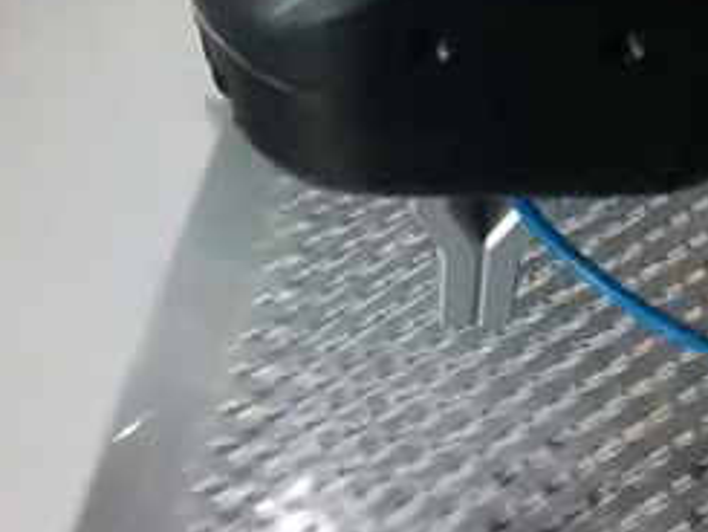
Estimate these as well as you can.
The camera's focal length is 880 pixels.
Which one is closer up, point (x=486, y=518) or point (x=4, y=310)? Answer: point (x=486, y=518)
So how far away from us is point (x=640, y=345) in this picture (centimetres)? Round it. Just the number. Answer: 39
Say which is more distant from the camera: point (x=403, y=478) or point (x=56, y=226). Answer: point (x=56, y=226)
What's the camera's distance to point (x=660, y=226) (centimetres)? Round it. Just the number. Answer: 42
What's the depth of point (x=677, y=307) in this frame (centimetres)? Round it. Just the number. Answer: 40
Length of the straight line joining point (x=660, y=226) and point (x=677, y=307) (centimetres)? Round it. Just the number. Answer: 4
